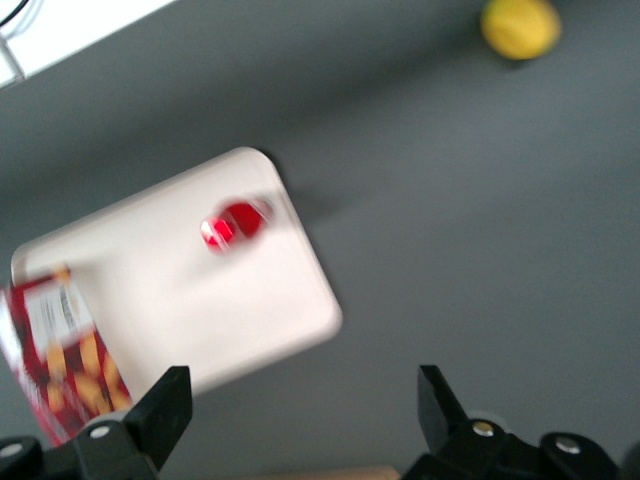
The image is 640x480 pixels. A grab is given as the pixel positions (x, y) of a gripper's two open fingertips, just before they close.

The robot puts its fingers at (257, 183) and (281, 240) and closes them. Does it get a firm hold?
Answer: No

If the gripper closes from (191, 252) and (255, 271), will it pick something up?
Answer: No

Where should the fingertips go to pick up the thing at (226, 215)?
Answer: [[224, 195], [244, 251]]

